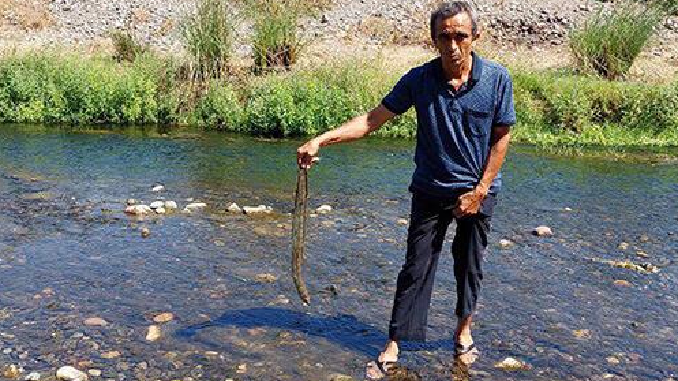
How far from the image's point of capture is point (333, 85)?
1414 centimetres

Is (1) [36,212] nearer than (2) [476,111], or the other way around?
(2) [476,111]

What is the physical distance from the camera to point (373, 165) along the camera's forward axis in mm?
11644

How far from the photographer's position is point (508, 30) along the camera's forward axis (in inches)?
790

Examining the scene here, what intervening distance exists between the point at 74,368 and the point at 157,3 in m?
18.7

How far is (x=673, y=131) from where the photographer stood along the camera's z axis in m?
13.6

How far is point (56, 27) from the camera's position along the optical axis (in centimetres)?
2098

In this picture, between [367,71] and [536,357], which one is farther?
[367,71]

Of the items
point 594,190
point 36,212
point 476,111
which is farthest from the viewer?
point 594,190

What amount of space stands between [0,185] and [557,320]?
24.3 feet

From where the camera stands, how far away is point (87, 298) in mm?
6084

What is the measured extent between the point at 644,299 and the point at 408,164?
5798mm

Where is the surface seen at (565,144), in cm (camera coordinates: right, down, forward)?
(396, -81, 1328)

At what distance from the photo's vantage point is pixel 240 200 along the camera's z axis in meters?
9.50

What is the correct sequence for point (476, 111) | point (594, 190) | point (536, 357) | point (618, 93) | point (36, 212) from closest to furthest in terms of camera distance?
1. point (476, 111)
2. point (536, 357)
3. point (36, 212)
4. point (594, 190)
5. point (618, 93)

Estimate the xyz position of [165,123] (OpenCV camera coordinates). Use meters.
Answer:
(-3.34, -1.29, 14.62)

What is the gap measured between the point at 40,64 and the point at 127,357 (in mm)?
11310

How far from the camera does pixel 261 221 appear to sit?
8501 millimetres

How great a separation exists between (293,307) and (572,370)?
214 cm

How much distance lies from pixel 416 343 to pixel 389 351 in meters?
0.45

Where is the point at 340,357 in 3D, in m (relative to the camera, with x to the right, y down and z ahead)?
(0.01, 1.12, 5.15)

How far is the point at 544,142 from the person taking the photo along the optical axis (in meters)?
13.3
